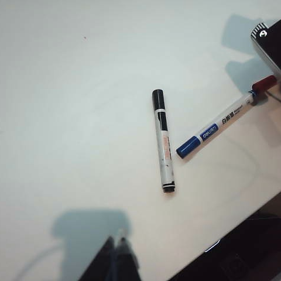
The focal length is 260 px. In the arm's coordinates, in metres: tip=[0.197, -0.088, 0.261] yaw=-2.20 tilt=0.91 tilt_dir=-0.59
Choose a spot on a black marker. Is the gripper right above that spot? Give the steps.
Black marker: at (164, 141)
Spot straight below the gripper: (143, 253)
Error right in the image ≈ 0.027 m
Error up in the image ≈ 0.137 m
Image right, in the arm's axes = (cos(yaw), sin(yaw)) = (cos(-2.20), sin(-2.20)) = (-0.589, -0.808)
Image up, in the arm's axes = (-sin(yaw), cos(yaw)) = (0.808, -0.589)
Move = error right × image right + error up × image up = 0.027 × (-0.589, -0.808) + 0.137 × (0.808, -0.589) = (0.095, -0.103) m
Target = tip + move = (0.197, -0.088) + (0.095, -0.103) = (0.292, -0.191) m
Distance to move = √(0.095² + (-0.103)²) = 0.140 m
Lined up (within 0.02 m)? 0.140 ≥ 0.02, so no
